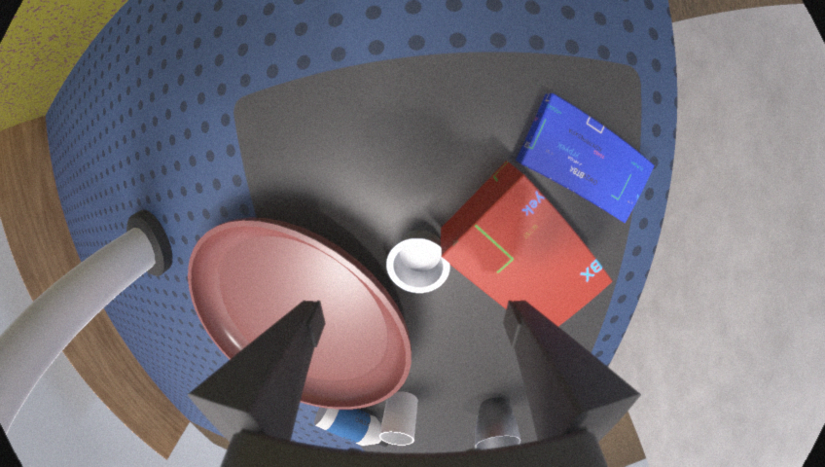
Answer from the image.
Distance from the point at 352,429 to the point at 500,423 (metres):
0.19 m
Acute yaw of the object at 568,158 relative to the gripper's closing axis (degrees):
21°
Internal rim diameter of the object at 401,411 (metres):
0.04 m
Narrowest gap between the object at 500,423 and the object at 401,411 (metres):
0.07 m
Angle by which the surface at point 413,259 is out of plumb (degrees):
90°
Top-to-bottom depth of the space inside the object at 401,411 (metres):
0.05 m
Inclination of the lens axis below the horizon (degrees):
65°
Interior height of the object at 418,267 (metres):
0.02 m
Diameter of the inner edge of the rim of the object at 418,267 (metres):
0.04 m
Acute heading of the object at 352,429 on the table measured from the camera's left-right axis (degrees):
36°
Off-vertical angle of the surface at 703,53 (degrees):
0°
